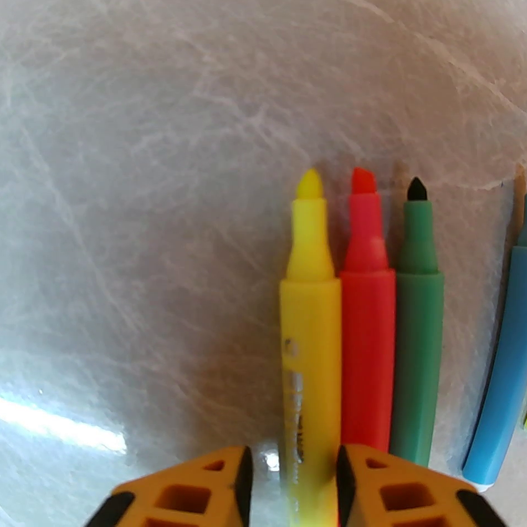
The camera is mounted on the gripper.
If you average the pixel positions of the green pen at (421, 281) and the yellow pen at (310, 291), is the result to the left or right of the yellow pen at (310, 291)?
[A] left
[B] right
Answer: B
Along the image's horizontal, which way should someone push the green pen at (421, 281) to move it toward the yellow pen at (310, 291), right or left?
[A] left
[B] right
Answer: A
